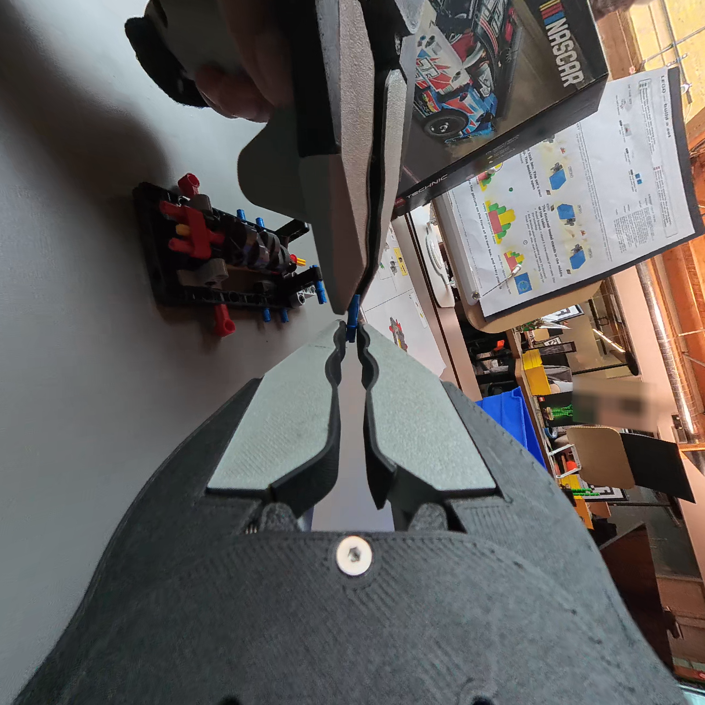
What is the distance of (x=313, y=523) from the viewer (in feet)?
0.58

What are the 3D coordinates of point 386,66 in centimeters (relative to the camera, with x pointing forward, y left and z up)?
(12.2, -1.4, 11.8)

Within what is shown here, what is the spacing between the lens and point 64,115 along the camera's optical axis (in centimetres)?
12.2

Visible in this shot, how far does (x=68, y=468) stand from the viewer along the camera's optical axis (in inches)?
3.86

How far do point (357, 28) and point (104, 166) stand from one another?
0.12 metres

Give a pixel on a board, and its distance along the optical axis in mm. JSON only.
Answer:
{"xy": [572, 191], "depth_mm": 479}

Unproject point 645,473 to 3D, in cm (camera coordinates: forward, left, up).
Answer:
(146.1, -144.7, -59.8)

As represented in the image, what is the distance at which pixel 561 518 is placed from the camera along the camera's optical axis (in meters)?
0.06

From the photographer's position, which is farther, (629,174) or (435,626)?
(629,174)

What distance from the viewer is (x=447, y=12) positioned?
36.2 centimetres

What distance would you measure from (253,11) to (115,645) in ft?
0.52

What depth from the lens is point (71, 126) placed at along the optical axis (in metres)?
0.12

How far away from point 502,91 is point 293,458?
0.47 metres

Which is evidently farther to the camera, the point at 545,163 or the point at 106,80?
the point at 545,163

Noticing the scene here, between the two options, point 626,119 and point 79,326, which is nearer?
point 79,326

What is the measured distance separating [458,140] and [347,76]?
360 millimetres

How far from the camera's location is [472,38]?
1.159ft

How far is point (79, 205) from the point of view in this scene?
119 mm
